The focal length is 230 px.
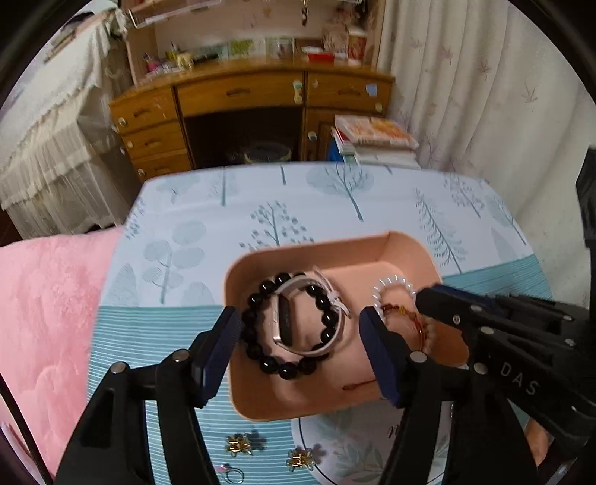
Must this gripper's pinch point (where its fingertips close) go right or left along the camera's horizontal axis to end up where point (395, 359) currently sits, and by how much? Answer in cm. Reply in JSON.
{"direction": "right", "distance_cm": 3.7}

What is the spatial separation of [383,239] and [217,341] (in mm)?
168

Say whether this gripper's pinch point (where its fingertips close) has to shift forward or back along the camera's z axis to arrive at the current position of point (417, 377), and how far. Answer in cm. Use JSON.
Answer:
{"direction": "back", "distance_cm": 6.7}

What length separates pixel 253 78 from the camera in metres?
0.639

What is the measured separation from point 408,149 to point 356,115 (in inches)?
11.33

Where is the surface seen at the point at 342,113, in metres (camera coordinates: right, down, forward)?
(0.179, -0.551, 0.778)

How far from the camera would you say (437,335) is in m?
0.168

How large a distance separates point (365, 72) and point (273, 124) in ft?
1.901

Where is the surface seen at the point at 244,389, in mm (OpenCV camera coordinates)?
(-38, 98, 142)

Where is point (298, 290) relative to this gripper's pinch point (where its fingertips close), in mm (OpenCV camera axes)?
(2, 0, 79)

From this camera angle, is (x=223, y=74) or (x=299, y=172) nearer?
(x=299, y=172)

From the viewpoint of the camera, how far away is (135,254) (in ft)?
0.761

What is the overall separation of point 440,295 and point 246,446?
17.4cm

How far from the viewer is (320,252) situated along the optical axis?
19.7 centimetres

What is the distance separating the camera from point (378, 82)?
0.656m

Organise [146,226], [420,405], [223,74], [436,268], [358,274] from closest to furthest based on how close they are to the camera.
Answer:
[420,405] < [436,268] < [358,274] < [146,226] < [223,74]

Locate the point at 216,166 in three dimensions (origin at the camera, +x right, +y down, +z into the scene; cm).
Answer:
(-41.7, -45.3, 108.6)

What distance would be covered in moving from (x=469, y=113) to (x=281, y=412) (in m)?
0.740

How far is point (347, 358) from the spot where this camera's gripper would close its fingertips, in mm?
82

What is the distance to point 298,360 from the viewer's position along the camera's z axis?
0.171 meters

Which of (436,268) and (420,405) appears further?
(436,268)

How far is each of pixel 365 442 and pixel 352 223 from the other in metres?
0.230

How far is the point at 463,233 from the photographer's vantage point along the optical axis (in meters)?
0.263

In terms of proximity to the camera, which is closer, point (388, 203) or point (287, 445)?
point (287, 445)

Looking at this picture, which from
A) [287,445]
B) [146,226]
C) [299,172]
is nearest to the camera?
[287,445]

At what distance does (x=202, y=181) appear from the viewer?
0.997 feet

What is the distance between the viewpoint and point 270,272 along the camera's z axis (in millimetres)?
202
